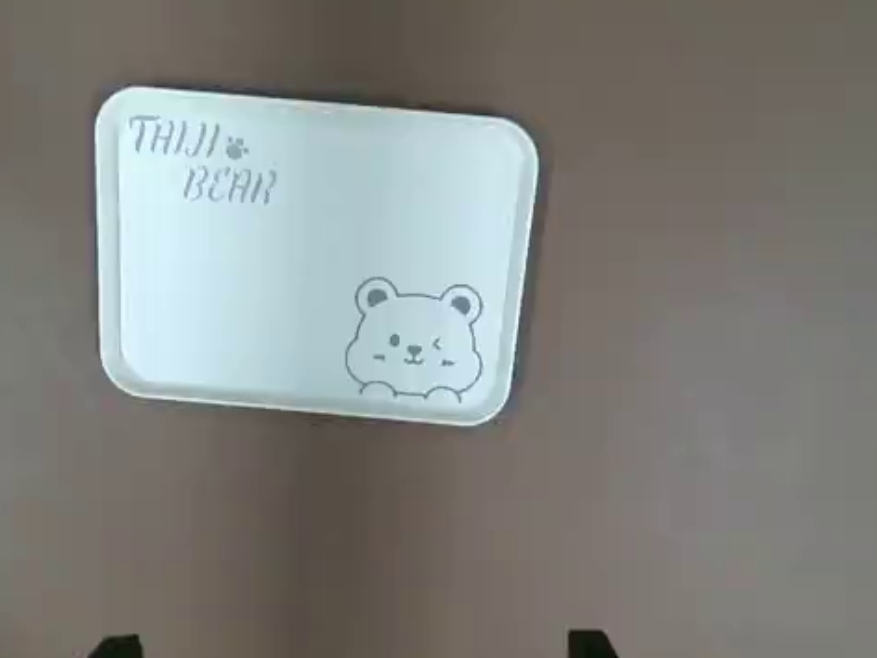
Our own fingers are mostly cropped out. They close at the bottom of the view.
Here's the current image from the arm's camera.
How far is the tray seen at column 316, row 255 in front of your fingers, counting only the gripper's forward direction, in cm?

38.4 cm

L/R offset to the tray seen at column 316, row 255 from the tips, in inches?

Left: 2.2 in

